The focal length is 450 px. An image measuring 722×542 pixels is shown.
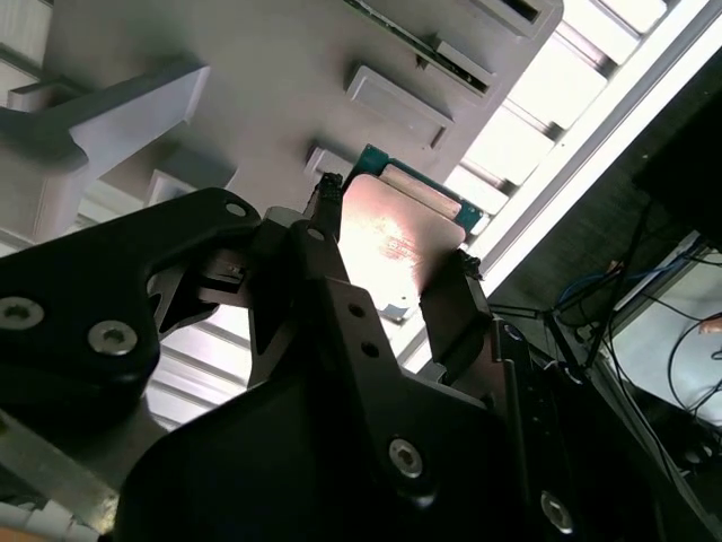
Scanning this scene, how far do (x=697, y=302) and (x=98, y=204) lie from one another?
4.560 ft

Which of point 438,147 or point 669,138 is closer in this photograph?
point 438,147

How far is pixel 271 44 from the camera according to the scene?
22.4 cm

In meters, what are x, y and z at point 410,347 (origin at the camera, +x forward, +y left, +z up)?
(0.340, -0.039, -0.059)

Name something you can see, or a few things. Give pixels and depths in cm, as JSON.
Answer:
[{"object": "grey holder plate", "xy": [271, 80], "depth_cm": 23.3}, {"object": "cpu", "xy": [398, 233], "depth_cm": 14.7}]

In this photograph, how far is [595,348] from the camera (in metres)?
1.028

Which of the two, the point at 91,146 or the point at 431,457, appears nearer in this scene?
the point at 431,457

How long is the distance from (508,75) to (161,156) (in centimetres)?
19.6

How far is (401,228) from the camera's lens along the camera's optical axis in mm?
146

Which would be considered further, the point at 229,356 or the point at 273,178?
the point at 229,356

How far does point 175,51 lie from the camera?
227mm

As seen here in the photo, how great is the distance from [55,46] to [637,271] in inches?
46.37

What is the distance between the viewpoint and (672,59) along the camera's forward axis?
231 millimetres

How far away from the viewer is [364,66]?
222 mm

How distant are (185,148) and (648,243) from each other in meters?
1.295

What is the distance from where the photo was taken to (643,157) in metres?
1.106

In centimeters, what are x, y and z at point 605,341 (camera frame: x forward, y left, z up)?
(122.8, -68.0, -20.1)

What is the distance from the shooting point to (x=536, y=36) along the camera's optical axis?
0.219 m
